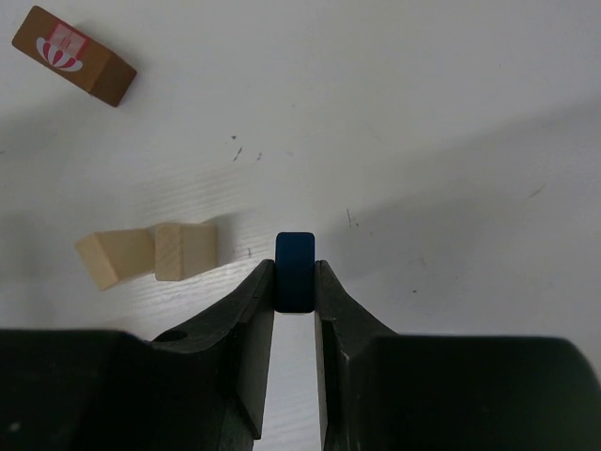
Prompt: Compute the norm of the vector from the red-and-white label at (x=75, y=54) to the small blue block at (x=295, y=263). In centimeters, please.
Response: ~20.1 centimeters

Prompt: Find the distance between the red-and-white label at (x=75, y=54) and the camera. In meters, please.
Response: Roughly 0.223 meters from the viewpoint.

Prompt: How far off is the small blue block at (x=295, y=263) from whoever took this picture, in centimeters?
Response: The small blue block at (x=295, y=263) sits about 13.8 centimeters away.

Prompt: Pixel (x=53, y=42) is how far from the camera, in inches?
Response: About 8.8 inches.

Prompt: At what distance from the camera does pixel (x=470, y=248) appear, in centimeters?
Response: Close to 23.9 centimeters.

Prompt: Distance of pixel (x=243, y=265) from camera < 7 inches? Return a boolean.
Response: false

